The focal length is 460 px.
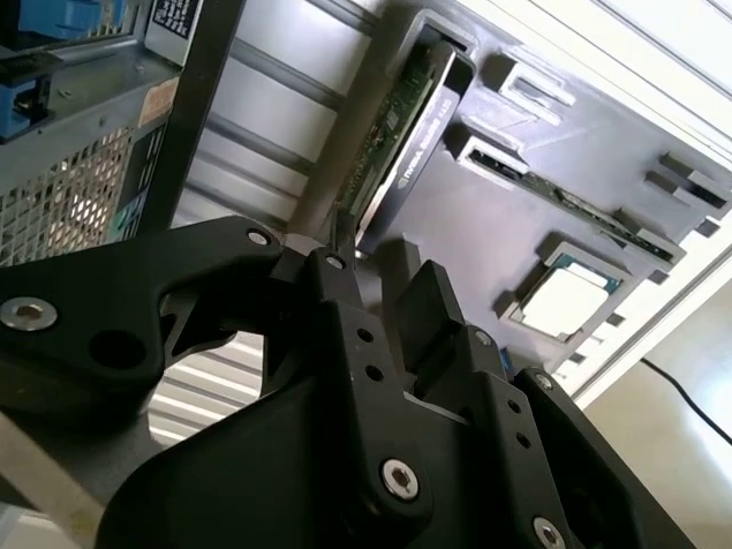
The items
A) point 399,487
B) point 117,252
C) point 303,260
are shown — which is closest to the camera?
point 399,487

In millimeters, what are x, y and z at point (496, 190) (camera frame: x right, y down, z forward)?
(73, -47, 255)

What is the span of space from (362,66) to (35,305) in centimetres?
19.8

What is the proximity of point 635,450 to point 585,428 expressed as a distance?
196.4 centimetres

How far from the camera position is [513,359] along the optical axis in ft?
1.016

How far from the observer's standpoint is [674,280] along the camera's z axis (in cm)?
29.7

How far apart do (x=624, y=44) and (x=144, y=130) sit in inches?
9.02

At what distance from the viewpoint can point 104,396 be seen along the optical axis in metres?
0.060

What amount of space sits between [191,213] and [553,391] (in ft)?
0.735

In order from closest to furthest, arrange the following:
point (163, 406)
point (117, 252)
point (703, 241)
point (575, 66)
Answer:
point (117, 252) → point (575, 66) → point (703, 241) → point (163, 406)

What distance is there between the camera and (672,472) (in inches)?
69.93

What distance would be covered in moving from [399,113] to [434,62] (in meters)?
0.022

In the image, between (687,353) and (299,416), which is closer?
(299,416)

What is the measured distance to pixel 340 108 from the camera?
0.235m

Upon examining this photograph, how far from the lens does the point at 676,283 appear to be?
298 millimetres

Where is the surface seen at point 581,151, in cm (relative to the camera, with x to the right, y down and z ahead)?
(11.6, -6.6, 24.4)

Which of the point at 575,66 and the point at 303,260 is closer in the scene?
the point at 303,260

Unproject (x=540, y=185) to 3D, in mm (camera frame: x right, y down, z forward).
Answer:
(92, -47, 240)

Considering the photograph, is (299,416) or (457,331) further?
(457,331)

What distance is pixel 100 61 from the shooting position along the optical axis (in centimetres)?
16.3

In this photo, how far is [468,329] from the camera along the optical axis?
0.119 m

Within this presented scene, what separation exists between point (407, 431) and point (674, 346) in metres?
1.703

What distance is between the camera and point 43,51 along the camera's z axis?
99 millimetres
